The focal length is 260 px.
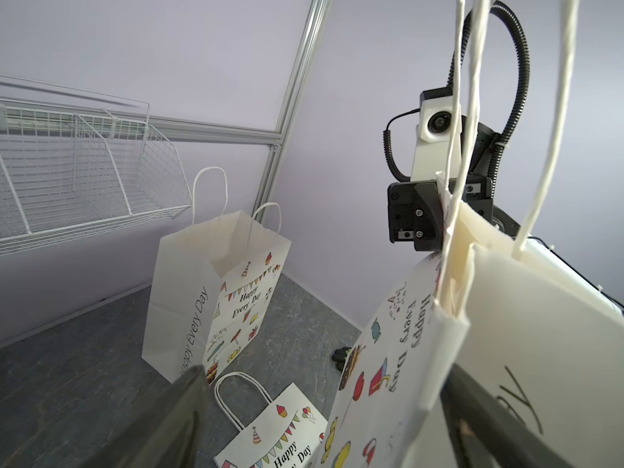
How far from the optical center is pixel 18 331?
19.83 inches

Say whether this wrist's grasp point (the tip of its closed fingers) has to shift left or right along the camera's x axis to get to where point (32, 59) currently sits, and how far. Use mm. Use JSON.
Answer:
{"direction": "left", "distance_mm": 371}

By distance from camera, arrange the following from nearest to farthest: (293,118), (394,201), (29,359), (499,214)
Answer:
1. (394,201)
2. (499,214)
3. (29,359)
4. (293,118)

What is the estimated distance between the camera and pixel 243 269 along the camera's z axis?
0.47m

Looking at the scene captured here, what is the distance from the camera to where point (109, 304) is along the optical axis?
1.976 feet

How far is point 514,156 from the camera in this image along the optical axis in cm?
59.6

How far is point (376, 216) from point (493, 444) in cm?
72.8

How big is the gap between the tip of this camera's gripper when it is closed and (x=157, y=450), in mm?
51

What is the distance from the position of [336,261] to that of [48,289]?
674 millimetres

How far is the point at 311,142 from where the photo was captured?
829 mm

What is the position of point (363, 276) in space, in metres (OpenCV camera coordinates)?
(0.161, 0.123, 0.817)

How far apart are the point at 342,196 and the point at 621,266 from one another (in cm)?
65.6

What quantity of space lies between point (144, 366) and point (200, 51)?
0.59 meters

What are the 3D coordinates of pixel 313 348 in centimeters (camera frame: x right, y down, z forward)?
(0.5, 28.5, 70.5)

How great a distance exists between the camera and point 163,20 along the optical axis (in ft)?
1.49

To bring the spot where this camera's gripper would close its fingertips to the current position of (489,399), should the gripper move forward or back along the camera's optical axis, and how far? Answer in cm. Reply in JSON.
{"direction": "back", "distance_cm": 2.4}

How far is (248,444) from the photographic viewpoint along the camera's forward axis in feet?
1.56

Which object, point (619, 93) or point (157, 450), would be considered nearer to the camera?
point (157, 450)

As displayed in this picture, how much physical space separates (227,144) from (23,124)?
1.280ft

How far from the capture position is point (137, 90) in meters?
0.47

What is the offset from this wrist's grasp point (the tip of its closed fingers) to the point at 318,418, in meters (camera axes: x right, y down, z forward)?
(0.011, 0.312, 0.458)

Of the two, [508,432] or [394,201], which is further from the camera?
[394,201]

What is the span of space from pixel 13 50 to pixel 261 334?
623 mm

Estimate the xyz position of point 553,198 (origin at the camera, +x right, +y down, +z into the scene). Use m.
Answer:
(0.552, -0.075, 0.583)

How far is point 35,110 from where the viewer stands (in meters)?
0.36

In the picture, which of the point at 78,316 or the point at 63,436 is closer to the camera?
the point at 63,436

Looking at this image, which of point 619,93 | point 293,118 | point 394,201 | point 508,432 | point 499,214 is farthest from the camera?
point 293,118
